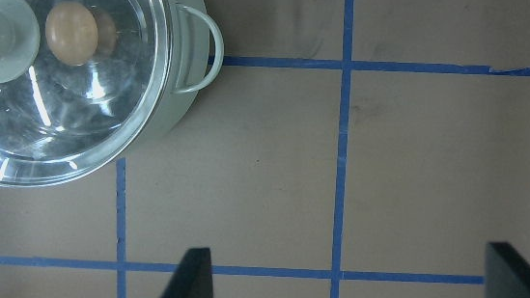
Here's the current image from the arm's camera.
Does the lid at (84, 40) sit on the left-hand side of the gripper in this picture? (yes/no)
yes
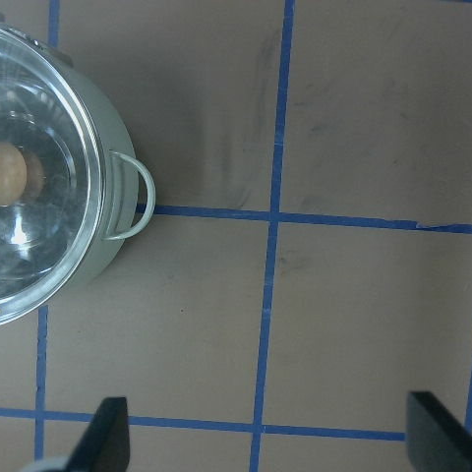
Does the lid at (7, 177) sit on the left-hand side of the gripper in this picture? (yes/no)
yes
